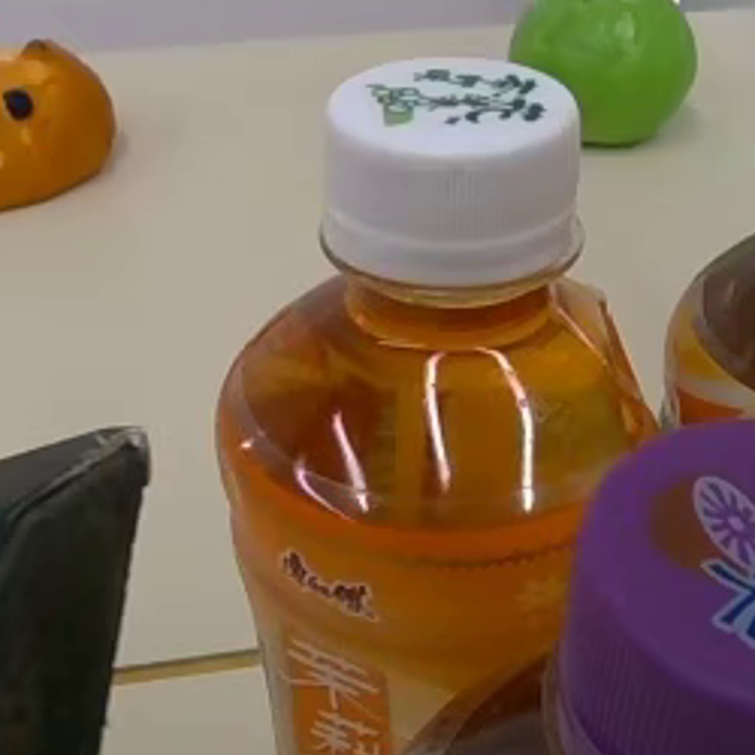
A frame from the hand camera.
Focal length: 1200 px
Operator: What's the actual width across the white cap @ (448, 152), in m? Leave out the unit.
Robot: 0.028
